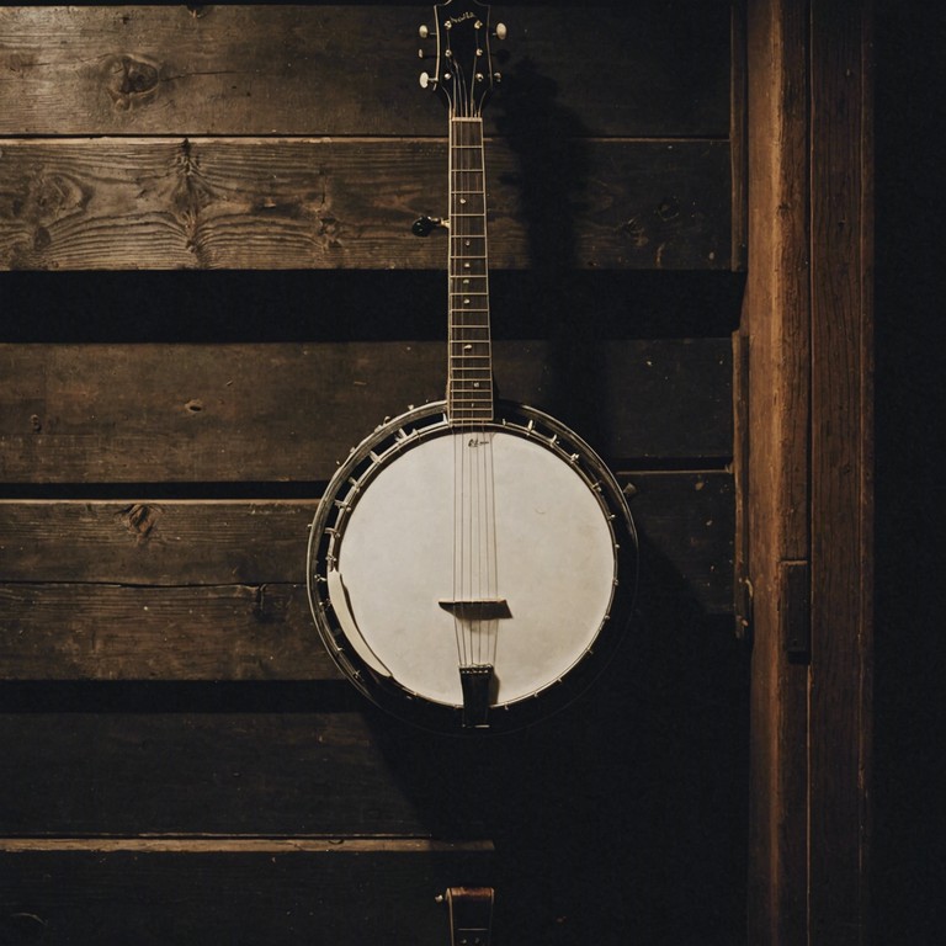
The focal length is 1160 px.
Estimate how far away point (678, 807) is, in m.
1.347
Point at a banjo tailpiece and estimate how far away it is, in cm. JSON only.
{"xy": [476, 695], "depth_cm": 116.4}
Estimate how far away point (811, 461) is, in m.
1.236
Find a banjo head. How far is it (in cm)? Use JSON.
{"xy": [471, 568], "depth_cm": 118.2}
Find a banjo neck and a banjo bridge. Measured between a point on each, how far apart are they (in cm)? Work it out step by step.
Banjo neck: pixel (467, 277), depth ≈ 119.6 cm
Banjo bridge: pixel (477, 609), depth ≈ 117.8 cm
Offset in the image plane ≈ 34.0 cm
Depth offset = 119.6 - 117.8 = 1.8 cm
Distance = √(offset in the image plane² + depth offset²) = √(34.0² + 1.8²) = 34.0 cm
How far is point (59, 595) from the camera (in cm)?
132.2
